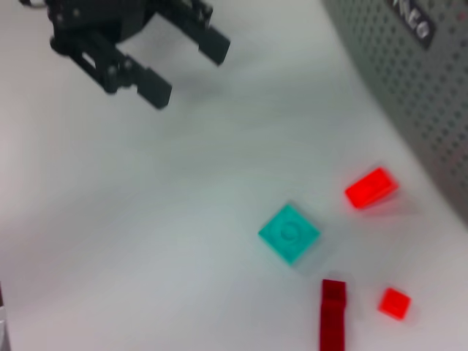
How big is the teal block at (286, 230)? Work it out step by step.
Real span ≈ 3.2 cm
Edge pixels: (272, 217), (306, 249)
Span in pixels = √((306 − 272)² + (249 − 217)²) = 47 px
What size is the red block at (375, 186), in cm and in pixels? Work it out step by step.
Real span ≈ 3.2 cm
Edge pixels: (352, 202), (391, 176)
Span in pixels = √((391 − 352)² + (202 − 176)²) = 47 px
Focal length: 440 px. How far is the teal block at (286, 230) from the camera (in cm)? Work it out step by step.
Distance from the camera = focal length × real span ÷ span in pixels = 440 × 3.2 ÷ 47 = 30.0 cm
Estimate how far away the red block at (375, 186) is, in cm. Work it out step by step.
Distance from the camera = focal length × real span ÷ span in pixels = 440 × 3.2 ÷ 47 = 30.0 cm
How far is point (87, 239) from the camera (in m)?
0.328
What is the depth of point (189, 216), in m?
0.331
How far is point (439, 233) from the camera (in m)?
0.314
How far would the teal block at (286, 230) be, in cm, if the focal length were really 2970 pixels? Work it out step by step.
Distance from the camera = focal length × real span ÷ span in pixels = 2970 × 3.2 ÷ 47 = 202.2 cm
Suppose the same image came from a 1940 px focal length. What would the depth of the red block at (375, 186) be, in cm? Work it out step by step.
Distance from the camera = focal length × real span ÷ span in pixels = 1940 × 3.2 ÷ 47 = 132.1 cm
